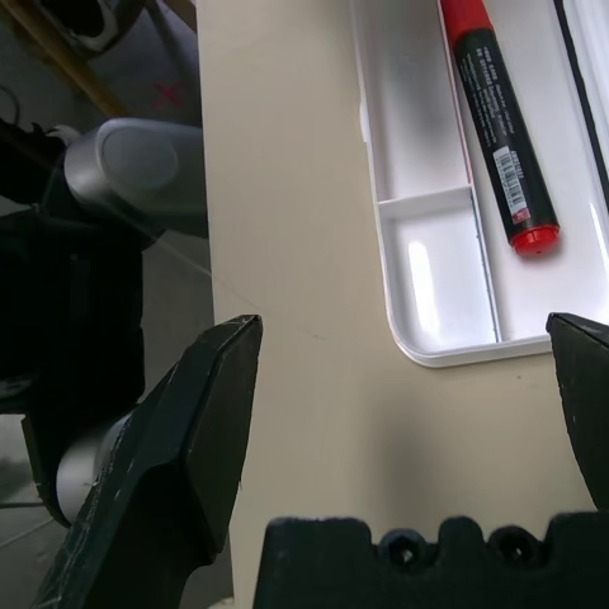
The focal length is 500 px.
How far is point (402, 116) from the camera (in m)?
0.213
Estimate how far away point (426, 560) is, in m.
0.060
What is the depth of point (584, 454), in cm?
10.1
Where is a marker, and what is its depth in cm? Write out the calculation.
Position in the image: (522, 196)
Edges: (477, 131), (522, 118)
Span in the image = sqrt((522 - 477)^2 + (131 - 118)^2) = 47 px
Actual span: about 1.7 cm
Distance from the camera = focal length * actual span / span in the image = 500 * 1.7 / 47 = 18.1 cm
